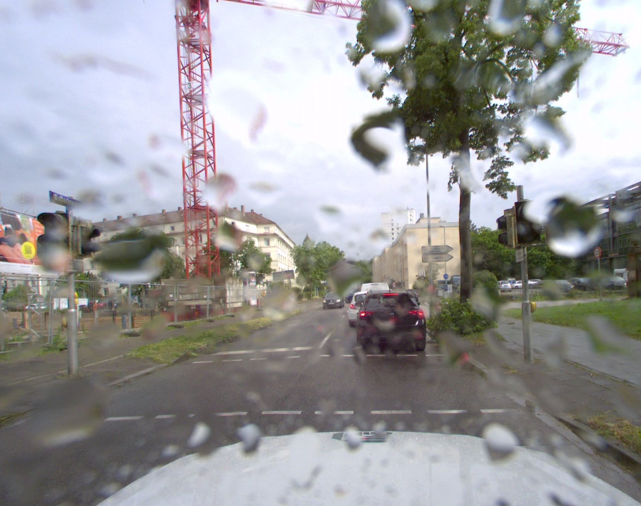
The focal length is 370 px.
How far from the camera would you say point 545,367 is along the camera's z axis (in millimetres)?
5967

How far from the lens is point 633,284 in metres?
18.7

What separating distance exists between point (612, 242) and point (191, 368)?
80.6 m

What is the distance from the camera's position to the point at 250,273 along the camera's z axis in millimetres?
40534

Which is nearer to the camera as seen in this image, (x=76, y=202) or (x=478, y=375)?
(x=76, y=202)

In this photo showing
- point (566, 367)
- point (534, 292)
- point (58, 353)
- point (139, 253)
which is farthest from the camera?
point (139, 253)

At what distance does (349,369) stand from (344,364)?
0.59 feet

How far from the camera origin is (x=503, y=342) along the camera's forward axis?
8556 mm

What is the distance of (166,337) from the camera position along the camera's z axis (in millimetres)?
13398

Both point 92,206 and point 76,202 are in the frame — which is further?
point 92,206

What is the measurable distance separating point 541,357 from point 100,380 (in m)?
8.51

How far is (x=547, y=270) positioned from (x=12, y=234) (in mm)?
81659

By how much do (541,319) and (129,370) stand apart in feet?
42.8

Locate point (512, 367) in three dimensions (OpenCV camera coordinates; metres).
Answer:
(3.50, 2.04, 6.23)

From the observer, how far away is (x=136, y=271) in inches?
1808

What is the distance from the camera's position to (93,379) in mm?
7371

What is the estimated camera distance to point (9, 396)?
617cm

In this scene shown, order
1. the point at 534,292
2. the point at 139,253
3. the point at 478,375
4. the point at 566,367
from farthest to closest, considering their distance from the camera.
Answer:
the point at 139,253, the point at 534,292, the point at 478,375, the point at 566,367

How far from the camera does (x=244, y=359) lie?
29.3ft

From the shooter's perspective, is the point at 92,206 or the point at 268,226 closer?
the point at 92,206

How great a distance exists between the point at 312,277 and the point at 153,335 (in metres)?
51.2

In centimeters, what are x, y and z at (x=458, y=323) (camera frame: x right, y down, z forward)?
(395, 197, 1001)

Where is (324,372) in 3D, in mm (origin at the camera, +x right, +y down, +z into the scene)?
(122, 2909, 8839)
